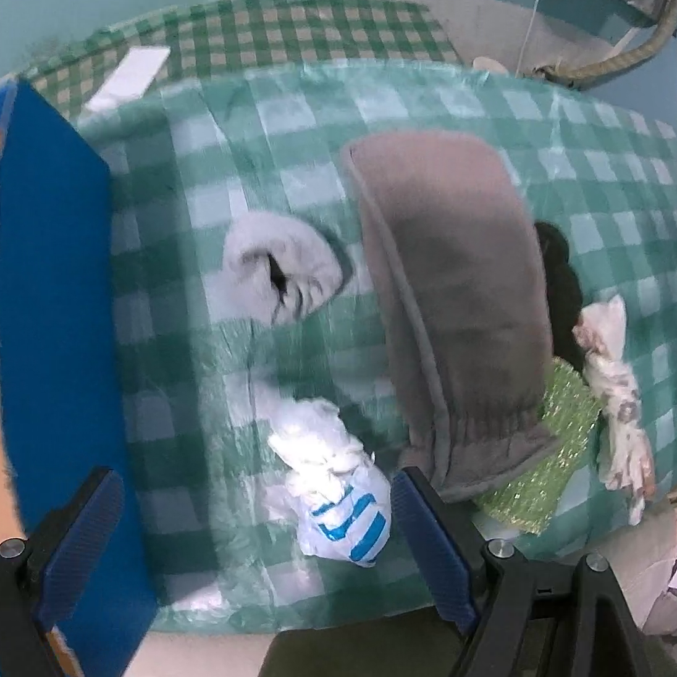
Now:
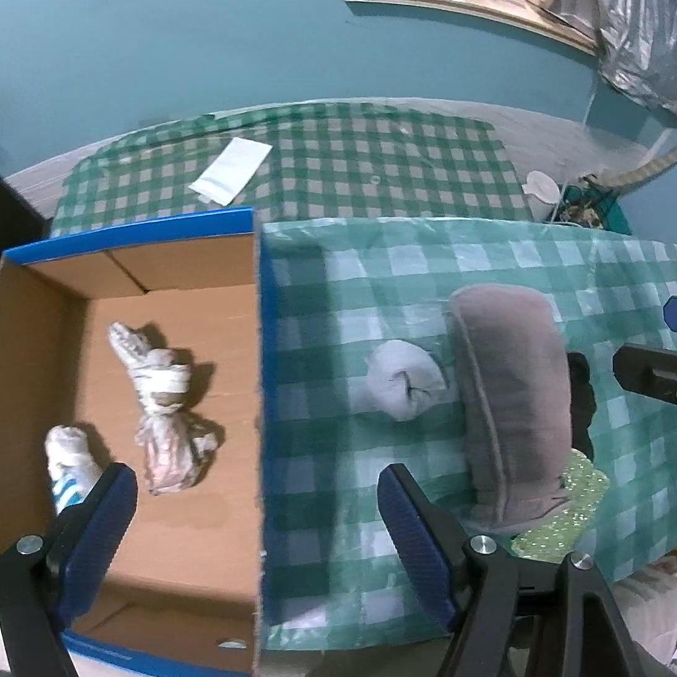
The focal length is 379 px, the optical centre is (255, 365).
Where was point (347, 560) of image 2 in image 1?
[234, 526]
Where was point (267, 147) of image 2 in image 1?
[166, 51]
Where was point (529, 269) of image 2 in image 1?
[465, 118]
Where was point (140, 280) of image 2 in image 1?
out of view
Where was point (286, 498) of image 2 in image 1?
[142, 447]
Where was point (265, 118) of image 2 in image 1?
[163, 22]
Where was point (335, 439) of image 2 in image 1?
[193, 361]
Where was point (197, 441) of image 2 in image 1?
hidden
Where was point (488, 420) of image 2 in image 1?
[412, 317]
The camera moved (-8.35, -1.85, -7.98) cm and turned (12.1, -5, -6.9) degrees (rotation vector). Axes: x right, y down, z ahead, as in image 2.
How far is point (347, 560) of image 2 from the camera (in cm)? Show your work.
Match in image 1: (234, 526)
Lens distortion: too large to triangulate
Depth ≈ 26.9 cm
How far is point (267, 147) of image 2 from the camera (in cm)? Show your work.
Match in image 1: (166, 51)
Lens distortion: too large to triangulate
Depth ≈ 76.8 cm
